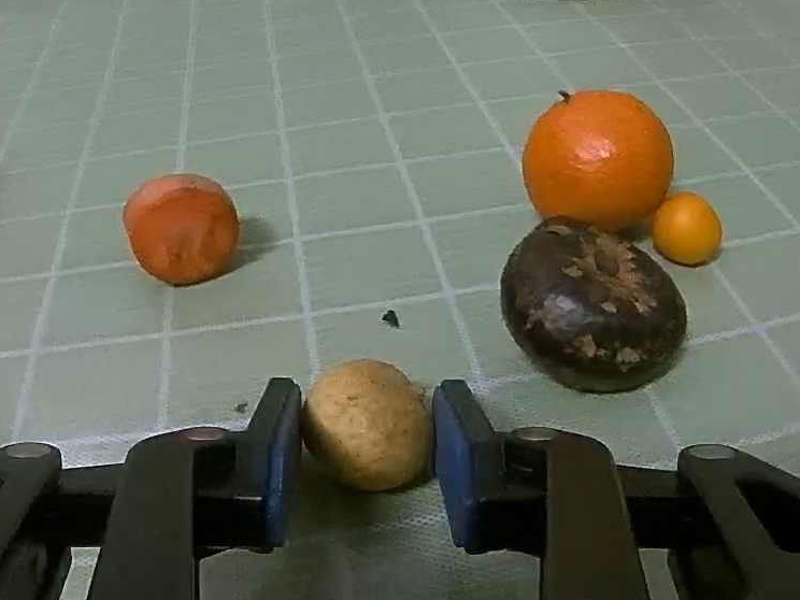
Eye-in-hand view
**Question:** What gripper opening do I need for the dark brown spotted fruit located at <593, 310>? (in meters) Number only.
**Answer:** 0.043

